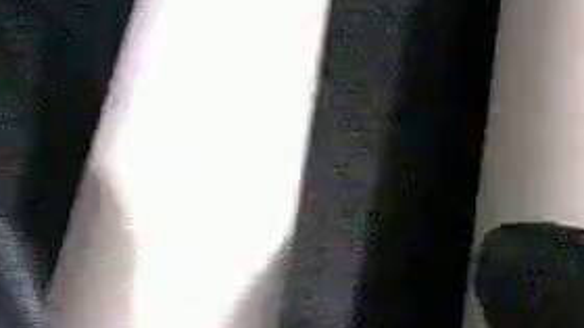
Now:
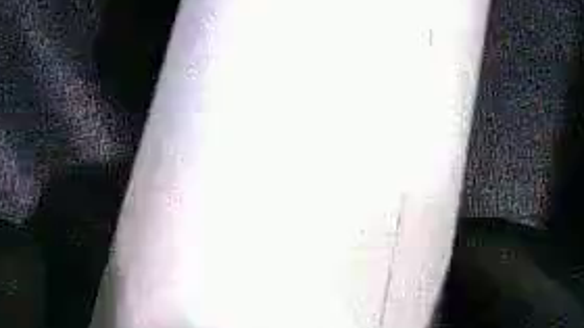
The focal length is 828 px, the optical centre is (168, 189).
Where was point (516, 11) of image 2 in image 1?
[342, 152]
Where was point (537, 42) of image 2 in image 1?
[358, 176]
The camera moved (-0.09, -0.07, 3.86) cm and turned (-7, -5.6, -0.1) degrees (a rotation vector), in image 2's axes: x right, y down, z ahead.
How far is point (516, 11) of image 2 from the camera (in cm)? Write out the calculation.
In image 1: (342, 152)
Lens distortion: small
Corrected for the turn = (342, 152) rotated by (7, 5.6, 0.1) degrees = (432, 48)
Shift in x = 432 − 516 = -84 px
Pixels from centre = 432 − 168 = 264 px
Depth = (focal length × move right − pixels from centre × move ahead) / shift = (828 × (-0.09) − 264 × 3.86) / (-84) = (-74.52 − 1019.04) / (-84) = -1093.56 / (-84) = 13.0 cm
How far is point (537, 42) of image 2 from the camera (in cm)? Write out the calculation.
In image 1: (358, 176)
Lens distortion: small
Corrected for the turn = (358, 176) rotated by (7, 5.6, 0.1) degrees = (448, 73)
Shift in x = 448 − 537 = -89 px
Pixels from centre = 448 − 168 = 280 px
Depth = (focal length × move right − pixels from centre × move ahead) / shift = (828 × (-0.09) − 280 × 3.86) / (-89) = (-74.52 − 1080.8) / (-89) = -1155.32 / (-89) = 13.0 cm
